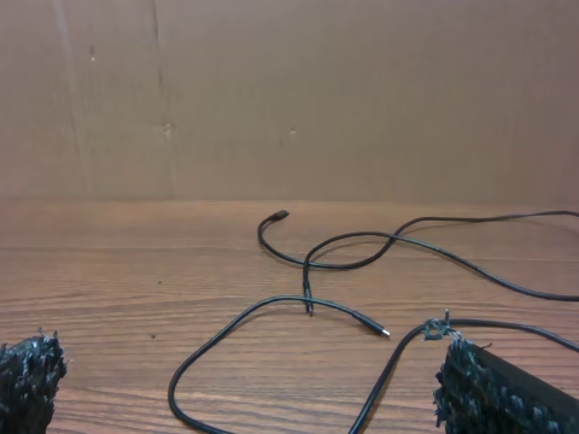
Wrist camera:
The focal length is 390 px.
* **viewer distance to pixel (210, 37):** 535 millimetres
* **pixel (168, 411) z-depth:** 282 millimetres
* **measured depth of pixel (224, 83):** 561 millimetres
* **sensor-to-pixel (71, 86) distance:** 557 millimetres
